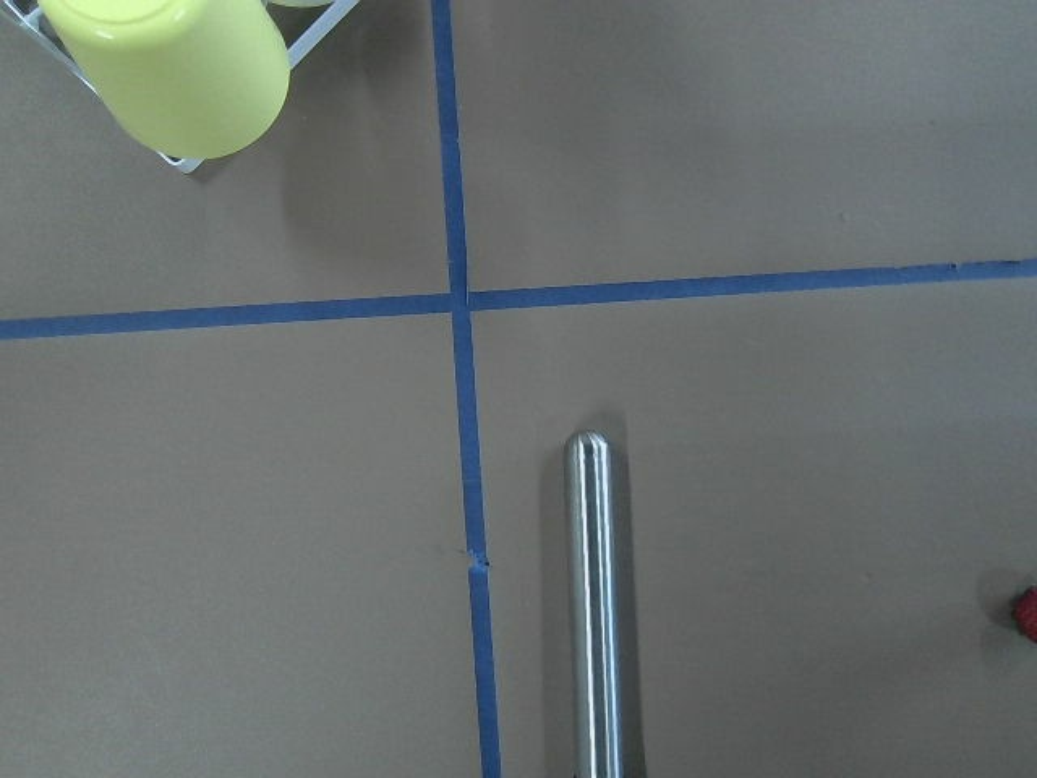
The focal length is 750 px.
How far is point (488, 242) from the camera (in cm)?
39.3
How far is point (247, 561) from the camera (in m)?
0.388
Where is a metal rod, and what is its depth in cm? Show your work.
Position in the image: (588, 474)
Endpoints: (572, 605), (614, 604)
Size in the image = √((614 − 572)² + (605 − 604)²) = 42 px
Actual size ≈ 2.1 cm
Depth = focal length × actual size / size in the image = 750 × 2.1 / 42 = 37.5 cm
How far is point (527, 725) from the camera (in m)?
0.393
